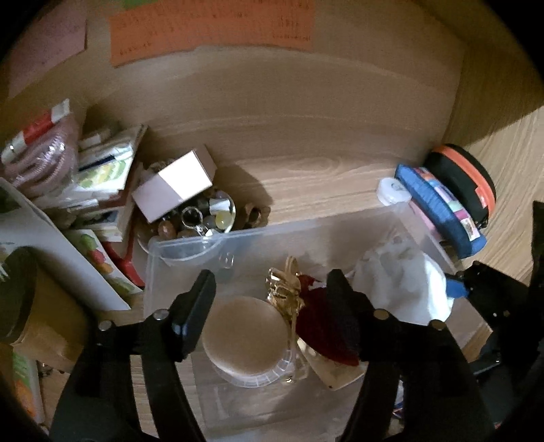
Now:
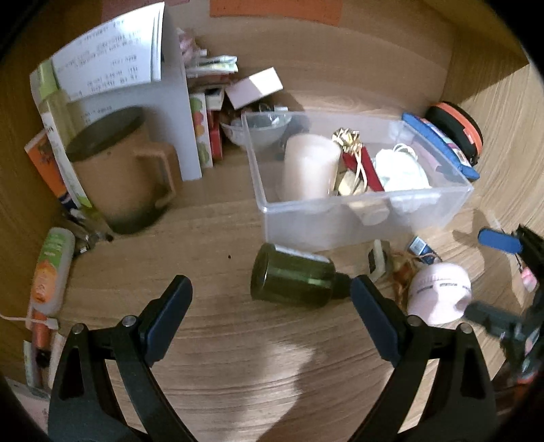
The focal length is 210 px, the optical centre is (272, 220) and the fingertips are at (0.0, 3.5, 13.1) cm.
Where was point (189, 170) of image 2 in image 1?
[113, 303]
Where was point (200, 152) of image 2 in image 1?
[116, 285]
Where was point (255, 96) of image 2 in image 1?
[173, 203]
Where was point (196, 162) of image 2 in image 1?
[114, 295]
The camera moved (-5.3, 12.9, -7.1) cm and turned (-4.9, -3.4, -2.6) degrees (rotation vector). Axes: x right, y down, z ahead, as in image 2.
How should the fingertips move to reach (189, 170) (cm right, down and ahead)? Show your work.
Match in image 1: (113, 303)
Lens distortion: too large to triangulate
Depth ~ 24.8 cm
Right of the camera ~ -10.5 cm
Down from the camera ~ -6.4 cm
From the fingertips = (right, down, depth) - fingertips = (-10.5, -6.4, 24.8) - (0.0, 3.5, 13.1) = (-10.5, -9.9, 11.7) cm
Would the fingertips close on that exact spot? no
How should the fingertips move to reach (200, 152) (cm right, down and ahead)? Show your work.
Match in image 1: (116, 285)
Lens distortion: too large to triangulate
Depth ~ 24.5 cm
Right of the camera ~ -9.1 cm
Down from the camera ~ -8.7 cm
From the fingertips = (right, down, depth) - fingertips = (-9.1, -8.7, 24.5) - (0.0, 3.5, 13.1) = (-9.1, -12.2, 11.4) cm
Would the fingertips close on that exact spot? no
